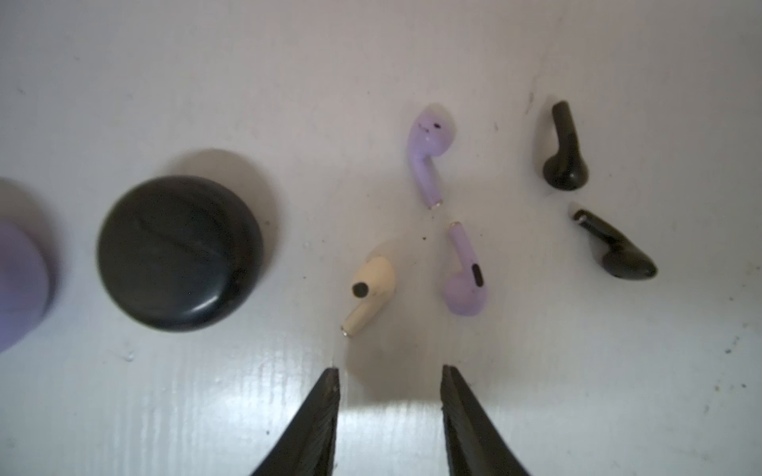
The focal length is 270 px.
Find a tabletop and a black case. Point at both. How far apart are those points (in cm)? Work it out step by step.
Tabletop: at (165, 82), depth ≈ 9.9 cm
Black case: at (179, 253), depth ≈ 8.5 cm
Gap across the image ≈ 6.1 cm
Depth gap = 9.9 − 8.5 = 1.4 cm
Total distance = √(gap across the image² + depth gap²) = √(6.1² + 1.4²) = 6.3 cm
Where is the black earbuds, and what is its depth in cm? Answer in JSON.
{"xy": [562, 157], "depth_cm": 9.9}
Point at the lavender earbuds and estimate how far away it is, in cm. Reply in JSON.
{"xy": [429, 142], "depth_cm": 9.5}
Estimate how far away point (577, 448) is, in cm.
11.3
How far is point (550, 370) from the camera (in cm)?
11.2
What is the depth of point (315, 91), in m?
0.103
